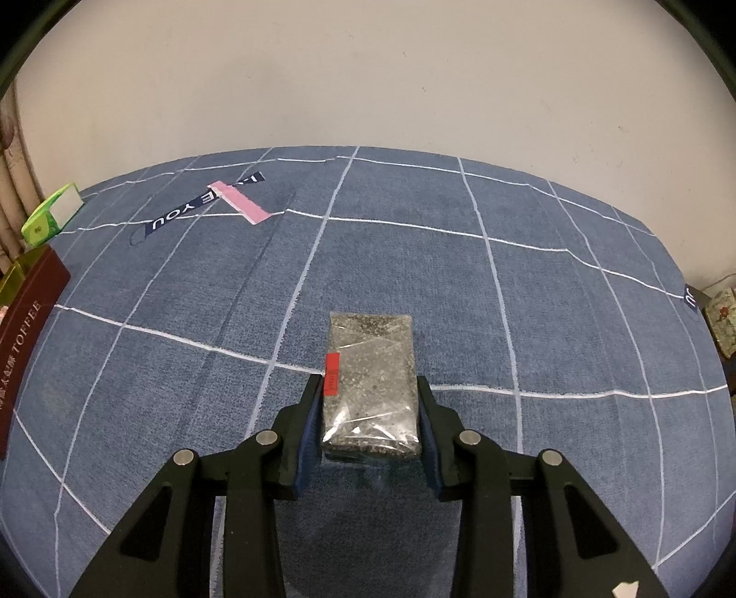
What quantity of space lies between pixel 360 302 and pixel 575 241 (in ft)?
0.720

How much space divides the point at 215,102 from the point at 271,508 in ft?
1.481

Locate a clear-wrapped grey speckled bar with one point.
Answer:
(370,350)

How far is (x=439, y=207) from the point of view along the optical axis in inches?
8.93

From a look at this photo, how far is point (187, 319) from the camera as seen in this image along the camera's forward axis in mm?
151

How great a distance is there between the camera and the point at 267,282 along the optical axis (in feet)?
0.557

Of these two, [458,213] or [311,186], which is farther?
[311,186]

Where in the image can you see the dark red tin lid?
(28, 331)

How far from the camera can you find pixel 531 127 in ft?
0.823

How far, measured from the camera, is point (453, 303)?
0.161 meters

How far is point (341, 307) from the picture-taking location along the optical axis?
15.8cm

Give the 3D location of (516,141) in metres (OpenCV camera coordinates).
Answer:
(0.188, -0.215, 0.271)

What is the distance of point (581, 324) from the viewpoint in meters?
0.152

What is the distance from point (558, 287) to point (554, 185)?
217 millimetres

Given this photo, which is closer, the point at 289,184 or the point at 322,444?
the point at 322,444

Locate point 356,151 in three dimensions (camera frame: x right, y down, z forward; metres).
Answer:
(-0.012, -0.196, 0.304)

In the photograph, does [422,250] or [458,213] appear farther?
[458,213]

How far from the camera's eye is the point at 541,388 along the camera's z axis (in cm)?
12.7

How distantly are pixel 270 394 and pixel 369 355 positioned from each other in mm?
54
